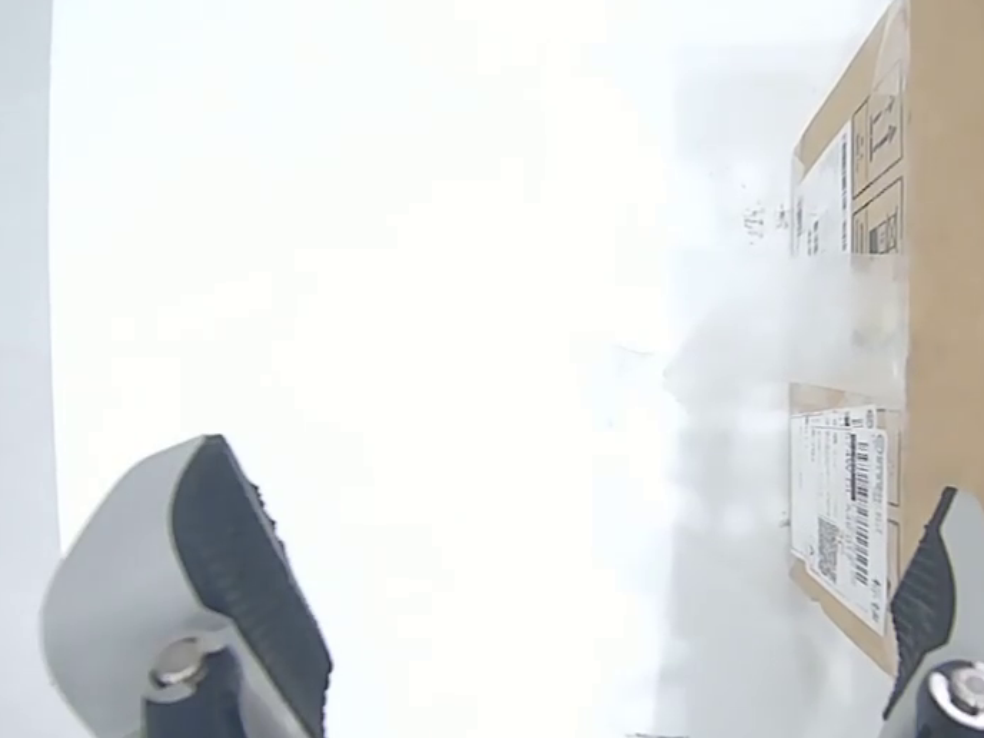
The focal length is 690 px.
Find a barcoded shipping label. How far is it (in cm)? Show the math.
Pixel: (840, 452)
Edge pixels: (838, 409), (838, 599)
Span in the image = 599 - 409 = 190 px
Actual span: about 8.2 cm
Depth = focal length * actual span / span in the image = 690 * 8.2 / 190 = 29.8 cm
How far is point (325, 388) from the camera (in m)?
0.390
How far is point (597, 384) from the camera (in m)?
0.385
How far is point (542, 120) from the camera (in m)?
0.374
